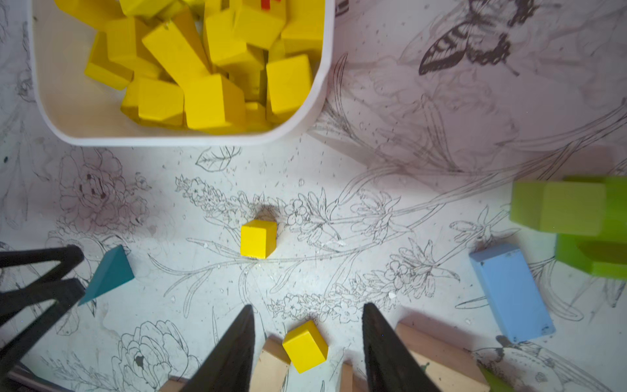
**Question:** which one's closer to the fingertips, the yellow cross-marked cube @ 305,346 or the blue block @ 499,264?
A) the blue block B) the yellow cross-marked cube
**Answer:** B

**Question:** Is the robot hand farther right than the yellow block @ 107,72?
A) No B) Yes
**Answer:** B

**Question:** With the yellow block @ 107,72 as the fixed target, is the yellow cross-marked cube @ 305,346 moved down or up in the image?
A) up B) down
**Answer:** A

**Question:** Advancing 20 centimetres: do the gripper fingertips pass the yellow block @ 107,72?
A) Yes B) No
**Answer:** A

